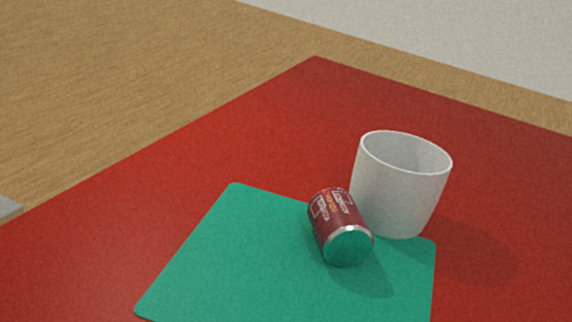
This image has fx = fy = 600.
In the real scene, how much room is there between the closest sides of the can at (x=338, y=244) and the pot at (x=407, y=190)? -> 0.02 m
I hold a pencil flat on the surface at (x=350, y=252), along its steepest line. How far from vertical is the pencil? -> 0 deg
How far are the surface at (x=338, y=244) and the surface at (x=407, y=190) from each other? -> 0.15 m
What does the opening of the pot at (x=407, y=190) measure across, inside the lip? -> 0.14 m
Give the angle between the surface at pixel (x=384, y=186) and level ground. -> 89 deg
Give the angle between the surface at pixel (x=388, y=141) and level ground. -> 90 deg
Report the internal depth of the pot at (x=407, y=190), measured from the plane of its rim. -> 0.12 m
